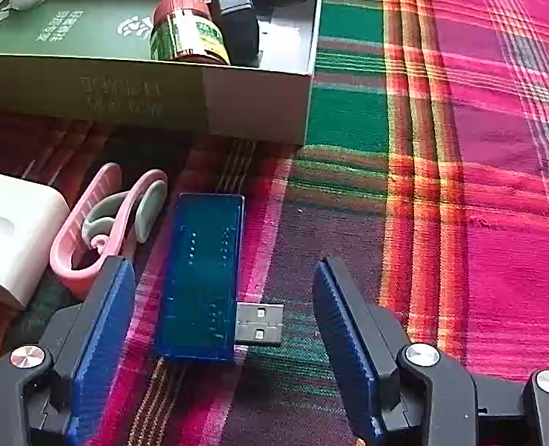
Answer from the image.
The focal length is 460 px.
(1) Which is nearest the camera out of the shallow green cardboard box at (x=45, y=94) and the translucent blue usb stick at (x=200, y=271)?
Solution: The translucent blue usb stick
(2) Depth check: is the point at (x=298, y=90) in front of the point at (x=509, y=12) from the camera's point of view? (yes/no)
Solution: Yes
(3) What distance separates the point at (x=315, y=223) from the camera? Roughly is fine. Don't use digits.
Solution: Sixteen centimetres
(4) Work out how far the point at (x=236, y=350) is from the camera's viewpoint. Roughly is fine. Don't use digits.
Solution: Thirteen centimetres
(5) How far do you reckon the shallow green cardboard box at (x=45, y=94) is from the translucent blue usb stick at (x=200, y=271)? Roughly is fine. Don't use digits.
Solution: Eleven centimetres
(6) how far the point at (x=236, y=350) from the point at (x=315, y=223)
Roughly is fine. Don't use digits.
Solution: Five centimetres
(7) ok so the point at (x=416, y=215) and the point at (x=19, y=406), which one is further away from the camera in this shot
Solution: The point at (x=416, y=215)
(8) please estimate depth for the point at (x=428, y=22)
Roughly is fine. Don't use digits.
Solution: Twenty-three centimetres
